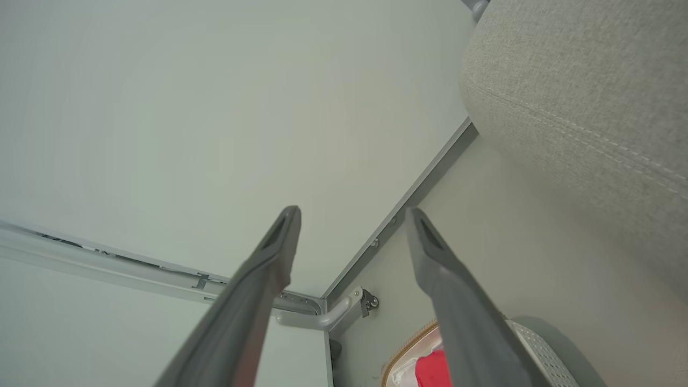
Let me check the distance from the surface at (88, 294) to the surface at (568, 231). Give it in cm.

About 100.4 cm

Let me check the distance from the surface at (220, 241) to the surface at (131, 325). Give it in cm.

About 27.4 cm

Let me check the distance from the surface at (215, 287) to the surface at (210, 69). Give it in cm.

About 61.9 cm

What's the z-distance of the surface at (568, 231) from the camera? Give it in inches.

About 17.3 in

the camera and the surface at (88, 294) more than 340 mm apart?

Yes

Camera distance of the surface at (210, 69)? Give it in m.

About 0.520 m

